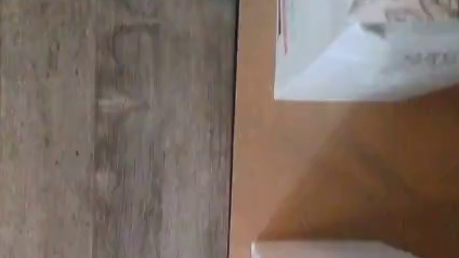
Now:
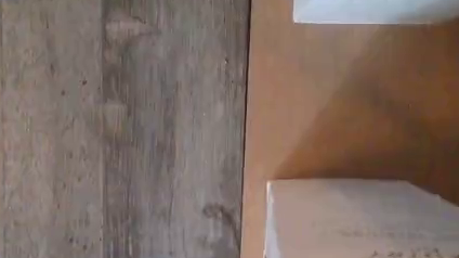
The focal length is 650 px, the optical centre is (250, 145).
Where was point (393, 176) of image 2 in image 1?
[366, 237]
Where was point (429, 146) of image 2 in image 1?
[397, 210]
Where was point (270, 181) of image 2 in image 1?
[254, 243]
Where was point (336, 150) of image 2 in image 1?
[314, 213]
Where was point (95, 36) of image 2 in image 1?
[89, 110]
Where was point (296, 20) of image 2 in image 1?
[276, 97]
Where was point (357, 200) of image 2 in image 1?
[337, 257]
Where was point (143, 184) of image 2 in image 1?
[131, 249]
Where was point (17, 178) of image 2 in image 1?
[10, 245]
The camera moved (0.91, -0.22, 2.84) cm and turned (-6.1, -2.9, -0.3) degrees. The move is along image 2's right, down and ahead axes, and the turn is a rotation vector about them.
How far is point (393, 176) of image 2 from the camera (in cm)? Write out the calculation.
Match in image 1: (366, 237)
Lens distortion: small
Without the rotation = (366, 237) rotated by (6.1, 2.9, 0.3) degrees = (399, 168)
Shift in y = 168 - 176 = -8 px, too small to triangulate
Depth by eye ≈ 30.2 cm
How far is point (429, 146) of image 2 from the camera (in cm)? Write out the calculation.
Match in image 1: (397, 210)
Lens distortion: small
Without the rotation = (397, 210) rotated by (6.1, 2.9, 0.3) degrees = (431, 142)
Shift in y = 142 - 146 = -4 px, too small to triangulate
Depth by eye ≈ 30.1 cm
